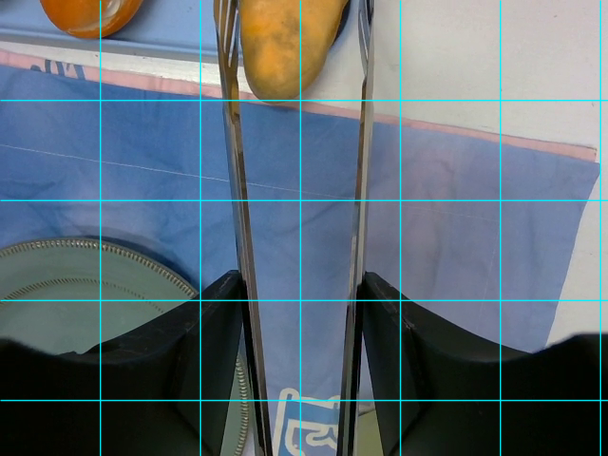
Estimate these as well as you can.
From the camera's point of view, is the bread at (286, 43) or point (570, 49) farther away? point (570, 49)
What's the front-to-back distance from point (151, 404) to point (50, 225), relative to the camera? 176 mm
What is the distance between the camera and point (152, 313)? 242 mm
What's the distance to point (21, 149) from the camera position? 231 mm
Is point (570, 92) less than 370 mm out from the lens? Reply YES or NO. YES
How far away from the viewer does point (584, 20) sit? 222 mm
